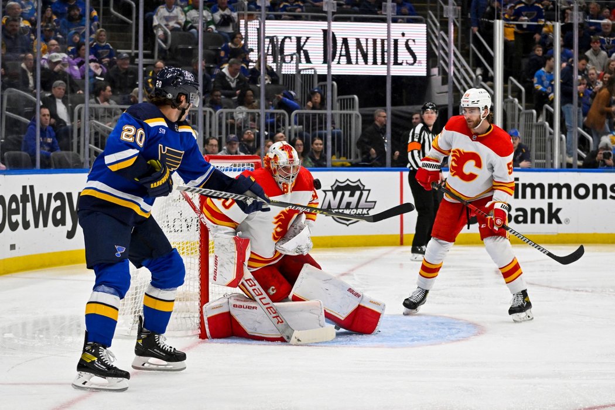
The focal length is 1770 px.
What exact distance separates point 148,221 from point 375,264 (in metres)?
8.26

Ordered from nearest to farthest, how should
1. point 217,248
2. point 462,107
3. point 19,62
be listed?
point 217,248 < point 462,107 < point 19,62

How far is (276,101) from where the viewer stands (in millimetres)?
18109

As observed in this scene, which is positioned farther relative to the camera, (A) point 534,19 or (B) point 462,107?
(A) point 534,19

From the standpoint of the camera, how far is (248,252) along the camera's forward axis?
27.1ft

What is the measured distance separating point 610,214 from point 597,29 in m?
2.33

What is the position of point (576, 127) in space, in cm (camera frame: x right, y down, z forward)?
(293, -84, 1934)

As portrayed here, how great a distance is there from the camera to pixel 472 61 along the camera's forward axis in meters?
19.6

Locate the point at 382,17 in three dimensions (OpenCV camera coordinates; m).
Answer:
(0.80, -2.01, 18.97)

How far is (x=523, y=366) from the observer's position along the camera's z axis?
7.45 metres

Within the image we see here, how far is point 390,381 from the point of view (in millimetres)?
6824

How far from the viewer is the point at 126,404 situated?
19.9 ft

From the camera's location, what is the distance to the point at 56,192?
47.0 feet

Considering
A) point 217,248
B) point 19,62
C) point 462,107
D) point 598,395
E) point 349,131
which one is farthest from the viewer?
point 349,131

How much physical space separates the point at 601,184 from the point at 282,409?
43.5ft

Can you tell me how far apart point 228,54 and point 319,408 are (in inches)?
515

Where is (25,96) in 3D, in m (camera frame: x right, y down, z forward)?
(-2.32, -0.89, 14.60)

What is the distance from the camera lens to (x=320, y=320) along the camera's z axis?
331 inches

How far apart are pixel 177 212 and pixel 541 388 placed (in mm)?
3669

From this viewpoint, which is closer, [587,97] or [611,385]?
[611,385]

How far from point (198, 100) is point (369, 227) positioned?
11.4 m

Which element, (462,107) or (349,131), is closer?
(462,107)

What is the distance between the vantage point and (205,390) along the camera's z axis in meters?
6.50
